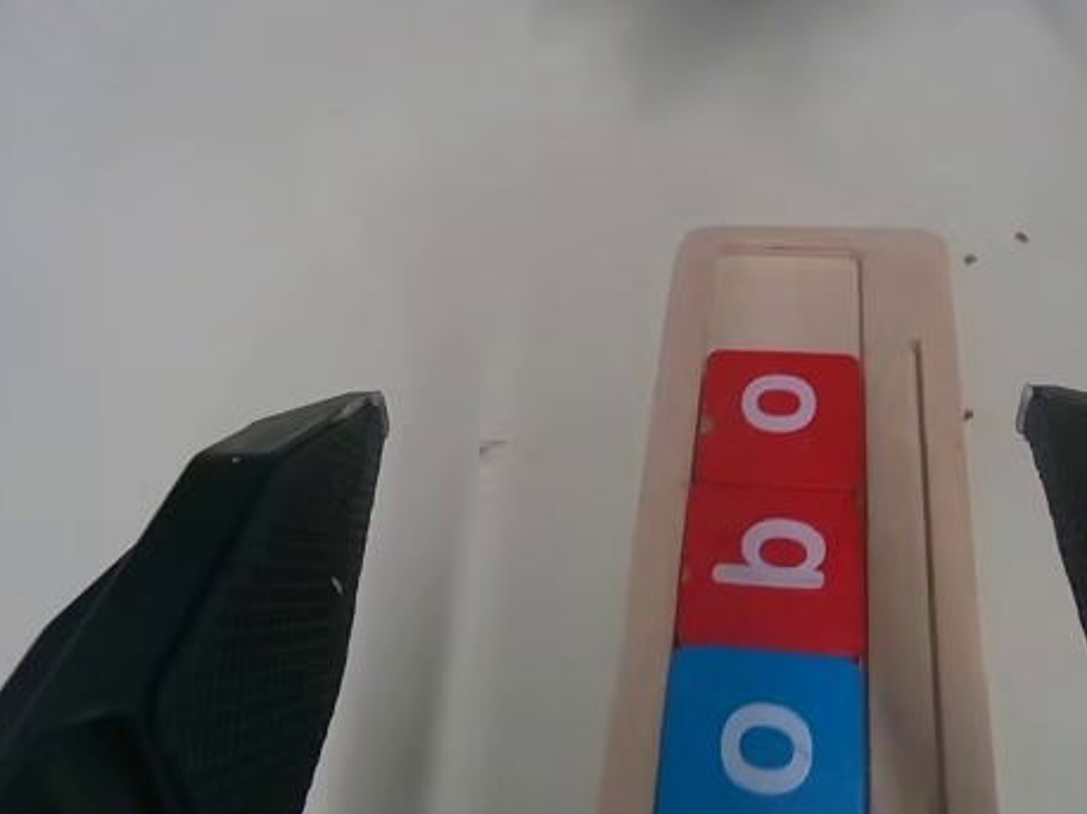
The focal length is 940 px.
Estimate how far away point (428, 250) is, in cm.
22.1
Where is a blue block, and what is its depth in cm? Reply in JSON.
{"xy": [765, 751], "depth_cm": 13.1}
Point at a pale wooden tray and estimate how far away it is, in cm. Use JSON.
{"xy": [755, 288], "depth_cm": 19.6}
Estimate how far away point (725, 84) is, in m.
0.24
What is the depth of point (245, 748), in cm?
6.7
